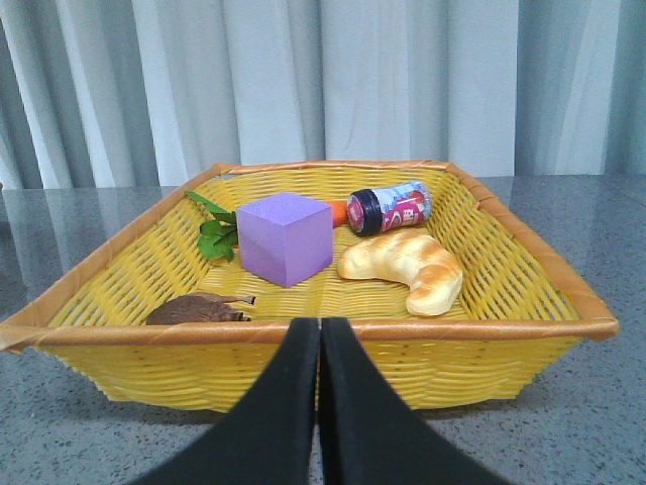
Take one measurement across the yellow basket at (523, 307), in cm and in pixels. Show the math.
Actual span: about 28.0 cm
Opposite edges: (49, 289), (584, 281)
Span in pixels = sqrt((584 - 49)^2 + (289 - 281)^2) = 535 px
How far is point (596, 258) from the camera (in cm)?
46.2
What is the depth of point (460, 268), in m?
0.38
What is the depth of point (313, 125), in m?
0.74
